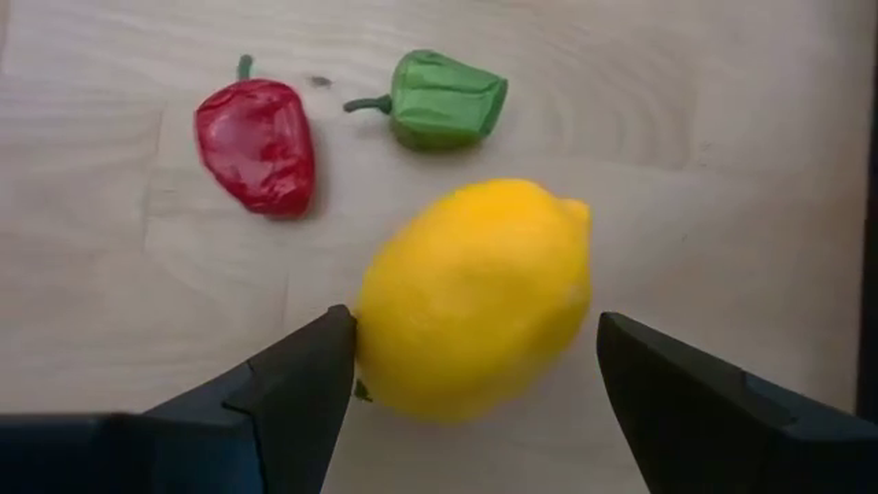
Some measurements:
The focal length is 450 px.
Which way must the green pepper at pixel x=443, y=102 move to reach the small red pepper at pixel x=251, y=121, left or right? Left
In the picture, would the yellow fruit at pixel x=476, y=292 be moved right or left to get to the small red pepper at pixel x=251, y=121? Left
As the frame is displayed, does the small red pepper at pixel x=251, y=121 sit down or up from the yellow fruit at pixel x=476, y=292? Up
